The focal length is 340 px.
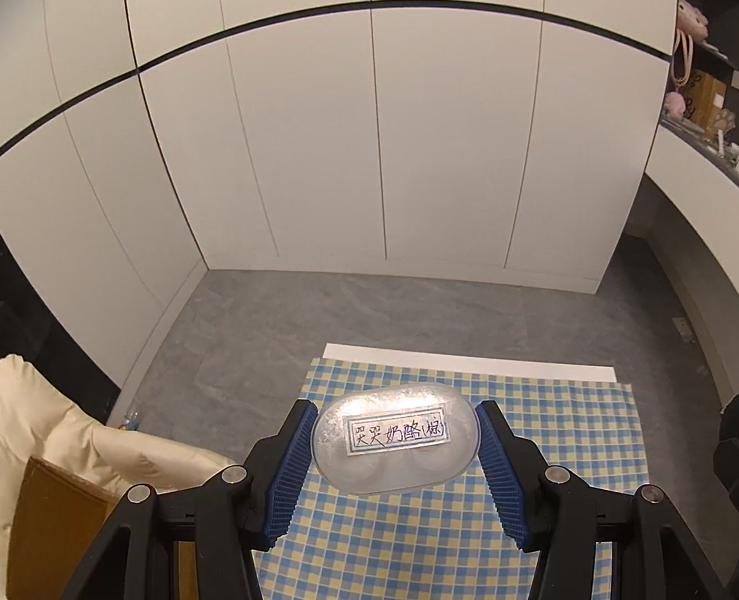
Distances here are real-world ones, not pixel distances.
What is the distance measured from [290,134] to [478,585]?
48.32 inches

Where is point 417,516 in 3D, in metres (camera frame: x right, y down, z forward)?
(0.061, 0.289, 0.391)

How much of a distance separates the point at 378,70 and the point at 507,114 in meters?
0.395

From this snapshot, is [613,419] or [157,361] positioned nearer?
[613,419]

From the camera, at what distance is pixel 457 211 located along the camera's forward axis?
1127 millimetres

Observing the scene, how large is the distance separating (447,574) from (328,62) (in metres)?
1.189

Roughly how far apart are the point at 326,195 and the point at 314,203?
64 mm

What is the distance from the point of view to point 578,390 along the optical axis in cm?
49.1

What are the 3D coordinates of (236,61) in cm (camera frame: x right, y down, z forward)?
(-43.5, -76.7, 84.2)

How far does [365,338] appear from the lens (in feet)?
3.900

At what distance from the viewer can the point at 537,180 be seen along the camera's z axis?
0.972 metres

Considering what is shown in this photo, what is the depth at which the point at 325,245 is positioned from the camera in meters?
1.348

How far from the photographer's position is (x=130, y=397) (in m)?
1.051

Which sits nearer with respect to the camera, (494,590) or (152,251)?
(494,590)

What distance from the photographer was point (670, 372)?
0.922m

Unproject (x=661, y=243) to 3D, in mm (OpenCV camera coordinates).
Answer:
(1585, -348, 1355)

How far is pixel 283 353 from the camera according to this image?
3.850 feet

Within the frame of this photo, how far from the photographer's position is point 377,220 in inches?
48.01

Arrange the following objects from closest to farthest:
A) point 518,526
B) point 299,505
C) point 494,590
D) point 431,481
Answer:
1. point 518,526
2. point 431,481
3. point 494,590
4. point 299,505

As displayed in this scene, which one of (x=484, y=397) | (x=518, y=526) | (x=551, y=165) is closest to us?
(x=518, y=526)

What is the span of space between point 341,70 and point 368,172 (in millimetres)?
359

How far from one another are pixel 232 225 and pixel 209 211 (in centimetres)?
12.3

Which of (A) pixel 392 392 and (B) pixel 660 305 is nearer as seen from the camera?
(A) pixel 392 392
